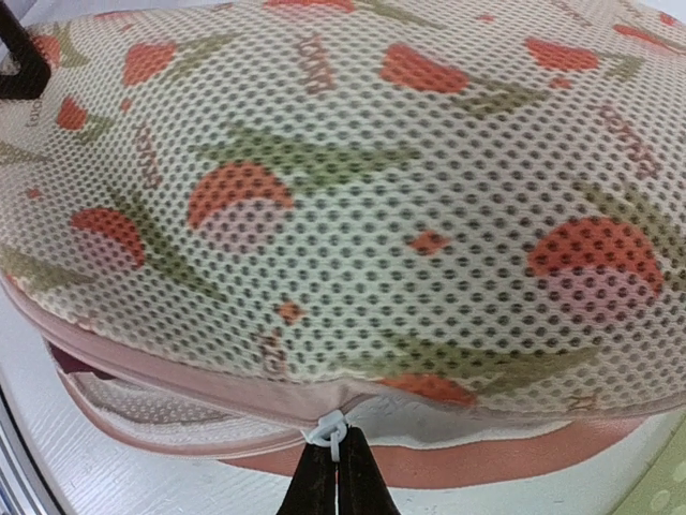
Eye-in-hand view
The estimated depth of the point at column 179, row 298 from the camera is 0.083 meters.
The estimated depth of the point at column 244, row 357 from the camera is 0.079 meters.
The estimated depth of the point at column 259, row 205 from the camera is 0.081 meters.
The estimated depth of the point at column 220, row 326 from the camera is 0.081 meters.
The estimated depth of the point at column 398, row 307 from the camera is 0.073 meters.
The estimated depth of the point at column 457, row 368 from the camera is 0.070 meters.
